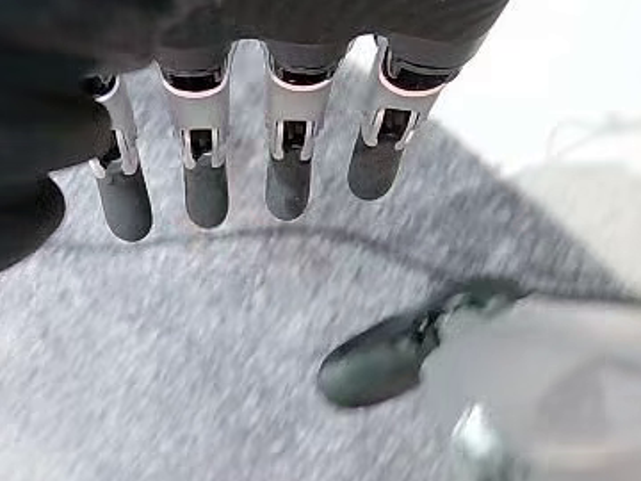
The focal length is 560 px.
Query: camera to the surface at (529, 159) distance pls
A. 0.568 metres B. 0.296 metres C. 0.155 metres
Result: A
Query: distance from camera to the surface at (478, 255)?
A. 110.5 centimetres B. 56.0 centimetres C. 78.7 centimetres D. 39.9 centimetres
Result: B
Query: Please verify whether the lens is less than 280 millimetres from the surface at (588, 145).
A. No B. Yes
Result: A
